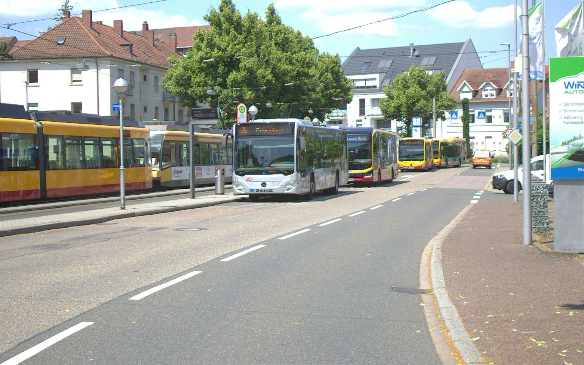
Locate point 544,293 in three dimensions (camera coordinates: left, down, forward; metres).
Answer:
(-2.97, 1.33, 12.18)

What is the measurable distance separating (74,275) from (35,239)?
6.29 meters

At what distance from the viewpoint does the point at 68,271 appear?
1432 centimetres

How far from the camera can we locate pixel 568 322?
992 cm

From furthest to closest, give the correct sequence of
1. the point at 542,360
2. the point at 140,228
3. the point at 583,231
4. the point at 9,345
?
the point at 140,228 → the point at 583,231 → the point at 9,345 → the point at 542,360

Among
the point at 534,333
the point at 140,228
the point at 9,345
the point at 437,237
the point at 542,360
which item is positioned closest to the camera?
the point at 542,360

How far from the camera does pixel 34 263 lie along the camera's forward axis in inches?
601

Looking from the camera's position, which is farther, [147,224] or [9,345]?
[147,224]

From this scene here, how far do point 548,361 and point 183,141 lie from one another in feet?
145

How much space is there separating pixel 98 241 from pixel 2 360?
11.4 meters

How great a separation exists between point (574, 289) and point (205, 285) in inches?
176

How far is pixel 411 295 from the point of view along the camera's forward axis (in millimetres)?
12704

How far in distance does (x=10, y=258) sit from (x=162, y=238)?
4752mm

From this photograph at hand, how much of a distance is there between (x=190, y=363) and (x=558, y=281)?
22.4 feet

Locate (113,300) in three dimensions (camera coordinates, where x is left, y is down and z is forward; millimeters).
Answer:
(1918, 1318, 11341)

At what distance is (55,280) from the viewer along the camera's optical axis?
1314 centimetres

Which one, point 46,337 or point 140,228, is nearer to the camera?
point 46,337

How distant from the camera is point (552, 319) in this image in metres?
10.1

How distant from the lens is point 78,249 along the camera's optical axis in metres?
18.0

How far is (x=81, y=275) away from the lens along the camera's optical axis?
13879 mm

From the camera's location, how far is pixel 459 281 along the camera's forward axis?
45.0 feet

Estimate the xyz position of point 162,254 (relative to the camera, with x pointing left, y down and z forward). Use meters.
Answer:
(2.06, 1.22, 16.85)
